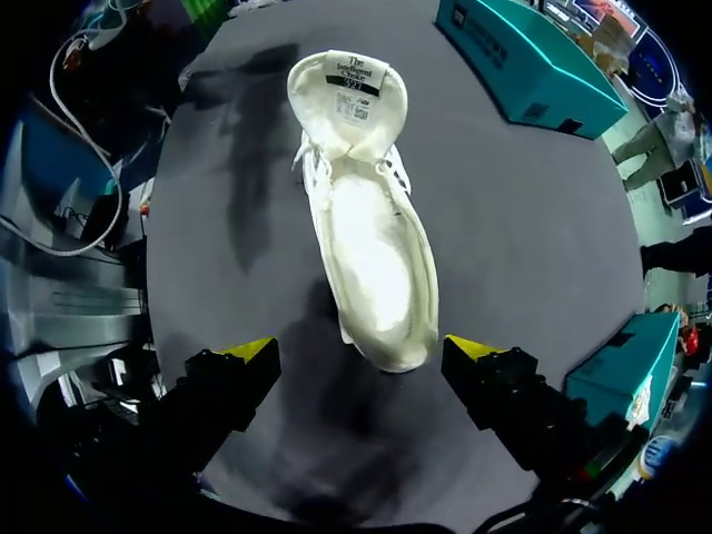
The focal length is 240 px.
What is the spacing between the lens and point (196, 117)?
0.297 meters

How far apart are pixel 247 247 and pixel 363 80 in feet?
0.718

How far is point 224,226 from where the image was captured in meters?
0.261

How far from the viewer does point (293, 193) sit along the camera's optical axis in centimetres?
26.5

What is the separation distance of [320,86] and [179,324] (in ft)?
1.063

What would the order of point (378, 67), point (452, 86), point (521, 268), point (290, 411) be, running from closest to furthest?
point (378, 67)
point (290, 411)
point (521, 268)
point (452, 86)

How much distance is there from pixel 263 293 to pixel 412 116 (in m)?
0.299

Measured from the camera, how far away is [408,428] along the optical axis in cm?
22.1

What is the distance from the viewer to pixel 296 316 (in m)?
0.244

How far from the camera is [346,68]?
0.345ft

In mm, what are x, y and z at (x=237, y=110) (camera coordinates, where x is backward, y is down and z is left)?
(-293, -237, 202)

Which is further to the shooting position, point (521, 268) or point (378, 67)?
point (521, 268)

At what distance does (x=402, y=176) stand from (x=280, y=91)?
250 mm

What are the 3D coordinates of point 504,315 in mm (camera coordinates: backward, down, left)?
(-239, 71, -171)

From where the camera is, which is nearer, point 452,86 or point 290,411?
point 290,411

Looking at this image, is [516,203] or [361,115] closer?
[361,115]

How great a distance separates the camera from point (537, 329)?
0.234 meters

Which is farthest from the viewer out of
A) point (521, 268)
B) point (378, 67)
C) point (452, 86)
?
point (452, 86)

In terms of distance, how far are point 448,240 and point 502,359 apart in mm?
200

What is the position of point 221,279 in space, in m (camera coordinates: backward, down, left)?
(-0.251, 0.029, 0.169)

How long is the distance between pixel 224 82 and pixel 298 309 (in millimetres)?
451

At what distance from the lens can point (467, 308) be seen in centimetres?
24.2

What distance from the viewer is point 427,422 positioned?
0.222 meters
